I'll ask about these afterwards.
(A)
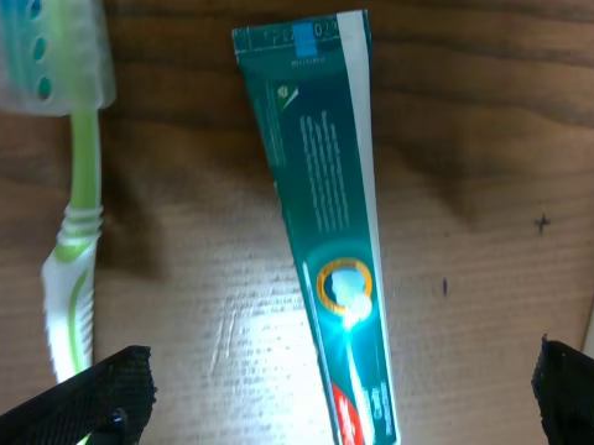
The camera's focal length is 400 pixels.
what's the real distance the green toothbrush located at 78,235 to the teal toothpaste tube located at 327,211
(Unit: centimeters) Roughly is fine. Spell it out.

six centimetres

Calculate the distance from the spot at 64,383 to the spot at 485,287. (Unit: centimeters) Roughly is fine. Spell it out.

twelve centimetres

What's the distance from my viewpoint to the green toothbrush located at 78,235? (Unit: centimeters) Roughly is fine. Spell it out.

ten centimetres

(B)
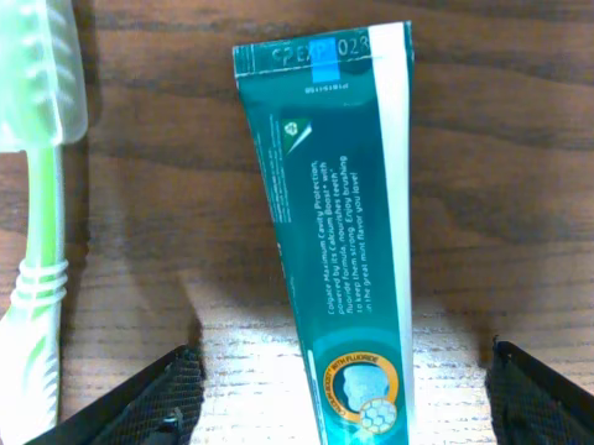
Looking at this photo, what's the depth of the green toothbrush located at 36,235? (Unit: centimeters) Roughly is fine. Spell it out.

eight centimetres

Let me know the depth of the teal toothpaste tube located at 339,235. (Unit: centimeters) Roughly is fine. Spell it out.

seven centimetres

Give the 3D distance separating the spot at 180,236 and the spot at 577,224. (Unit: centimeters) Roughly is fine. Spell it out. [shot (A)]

thirteen centimetres

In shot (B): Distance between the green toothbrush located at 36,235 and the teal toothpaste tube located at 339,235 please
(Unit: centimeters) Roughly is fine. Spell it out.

six centimetres

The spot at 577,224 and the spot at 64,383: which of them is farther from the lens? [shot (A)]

the spot at 577,224

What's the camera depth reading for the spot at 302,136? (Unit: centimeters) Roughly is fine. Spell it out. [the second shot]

seven centimetres

